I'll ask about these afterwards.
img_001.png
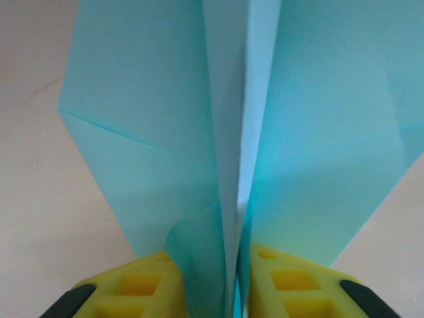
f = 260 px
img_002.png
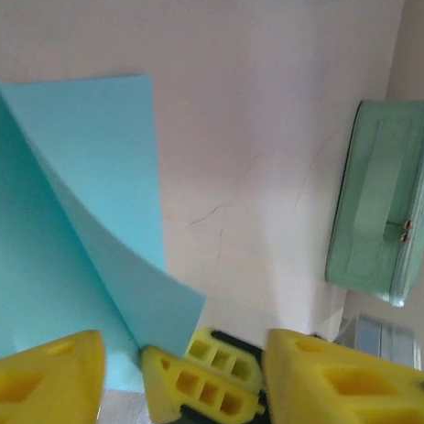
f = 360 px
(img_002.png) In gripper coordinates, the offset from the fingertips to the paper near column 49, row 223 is 5.3 cm to the left, 0.7 cm up and 5.7 cm forward.
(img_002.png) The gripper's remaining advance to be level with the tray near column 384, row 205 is 31.0 cm.
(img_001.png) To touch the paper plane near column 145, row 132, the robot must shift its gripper 2.4 cm to the left, 4.2 cm up and 1.2 cm forward.
